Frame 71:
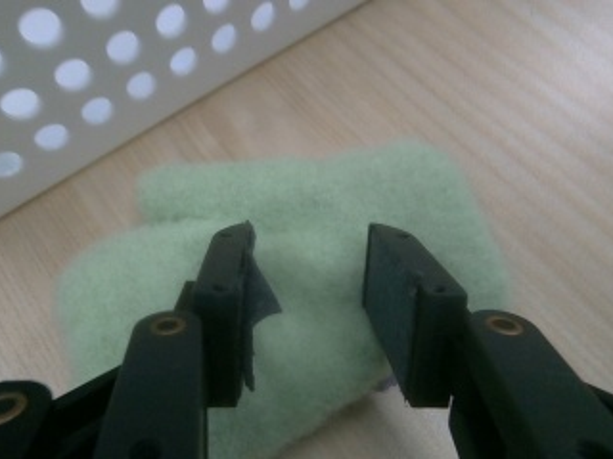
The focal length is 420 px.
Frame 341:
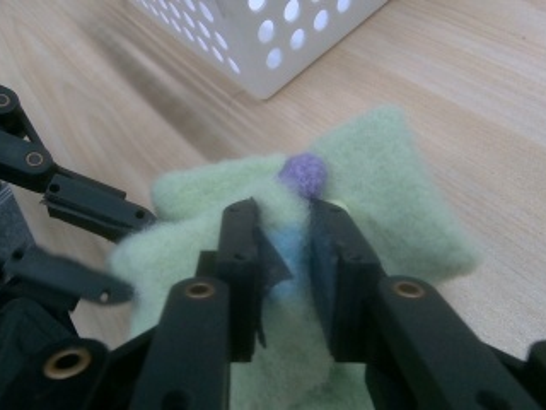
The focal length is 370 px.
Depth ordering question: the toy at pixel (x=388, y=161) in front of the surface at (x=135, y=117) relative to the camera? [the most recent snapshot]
yes

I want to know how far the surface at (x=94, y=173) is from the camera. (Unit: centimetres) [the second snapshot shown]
approx. 20.6 cm

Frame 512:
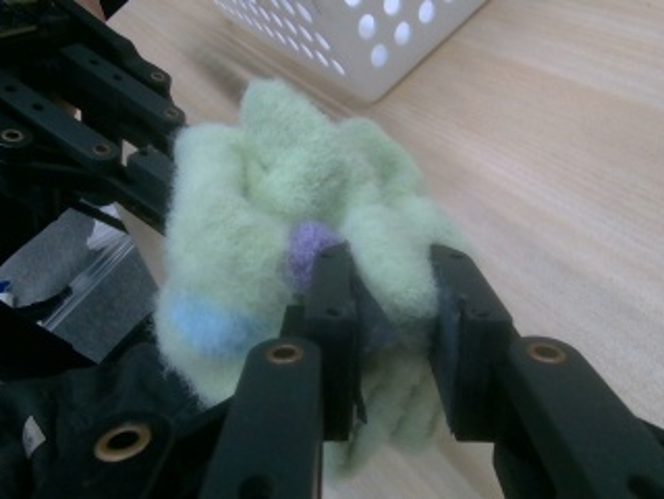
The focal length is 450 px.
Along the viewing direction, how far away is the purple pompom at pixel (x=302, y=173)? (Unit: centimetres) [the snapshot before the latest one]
approx. 9.7 cm

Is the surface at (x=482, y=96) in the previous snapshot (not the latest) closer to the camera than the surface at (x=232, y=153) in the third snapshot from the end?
no

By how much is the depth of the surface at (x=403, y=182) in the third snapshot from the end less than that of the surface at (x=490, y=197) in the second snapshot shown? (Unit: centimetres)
2.6 cm

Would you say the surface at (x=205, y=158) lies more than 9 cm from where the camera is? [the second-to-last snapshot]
yes

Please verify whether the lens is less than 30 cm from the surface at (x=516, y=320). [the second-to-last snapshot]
yes

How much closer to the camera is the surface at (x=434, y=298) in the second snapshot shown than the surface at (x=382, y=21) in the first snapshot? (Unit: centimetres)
9.5 cm

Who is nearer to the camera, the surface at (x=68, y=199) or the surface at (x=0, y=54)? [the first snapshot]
the surface at (x=0, y=54)

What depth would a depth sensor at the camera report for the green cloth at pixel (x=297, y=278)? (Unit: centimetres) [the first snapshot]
approx. 10.7 cm

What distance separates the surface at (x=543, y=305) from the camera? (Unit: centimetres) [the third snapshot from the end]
approx. 12.6 cm

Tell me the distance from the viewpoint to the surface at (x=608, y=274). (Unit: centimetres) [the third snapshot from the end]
approx. 13.0 cm

